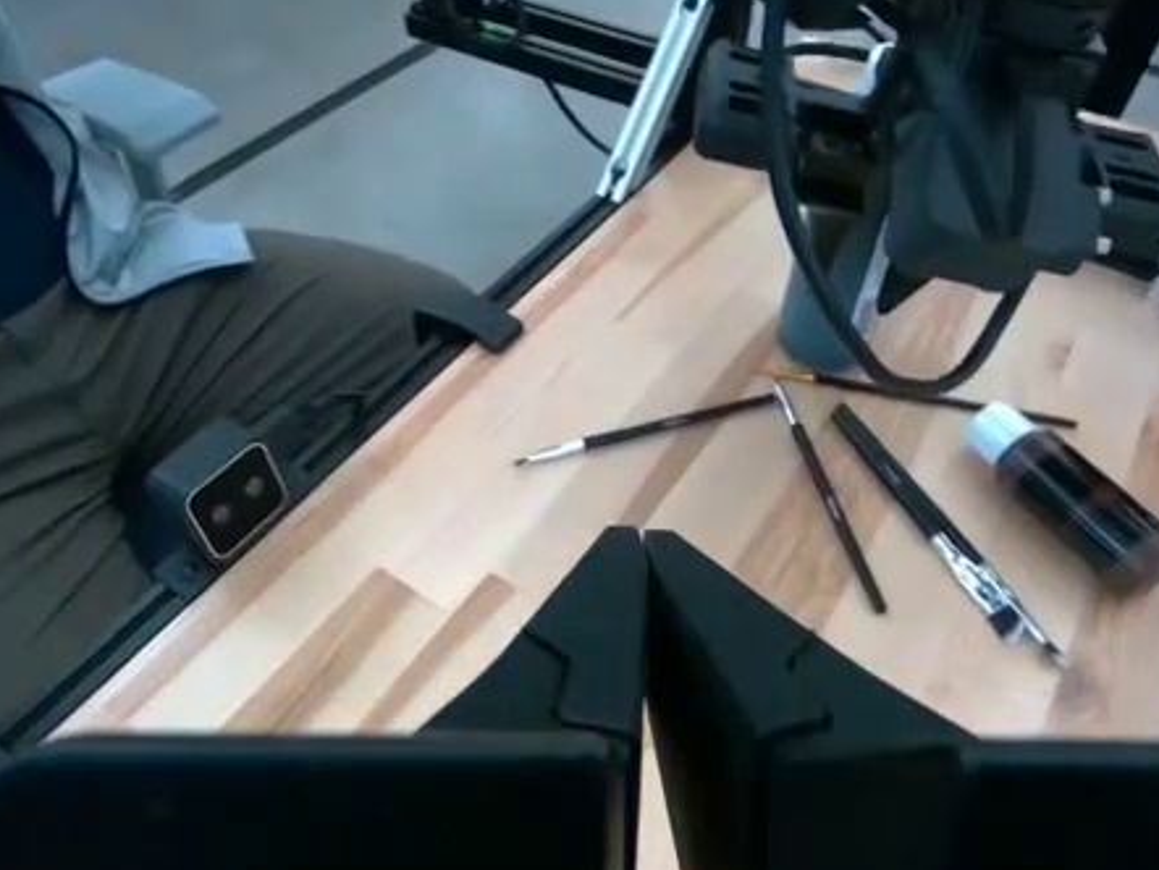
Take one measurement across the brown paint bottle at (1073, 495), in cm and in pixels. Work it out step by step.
Actual span ~ 3.0 cm
Edges: (1049, 524), (1095, 470)
Span in pixels = sqrt((1095 - 1049)**2 + (524 - 470)**2) = 71 px
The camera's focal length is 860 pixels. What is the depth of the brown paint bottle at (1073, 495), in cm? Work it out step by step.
Distance from the camera = focal length * actual span / span in pixels = 860 * 3.0 / 71 = 36.3 cm
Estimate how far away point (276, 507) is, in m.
0.39
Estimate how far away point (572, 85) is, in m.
0.66
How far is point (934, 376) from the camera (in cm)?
45.4
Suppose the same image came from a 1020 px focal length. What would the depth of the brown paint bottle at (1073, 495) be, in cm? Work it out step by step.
Distance from the camera = focal length * actual span / span in pixels = 1020 * 3.0 / 71 = 43.1 cm
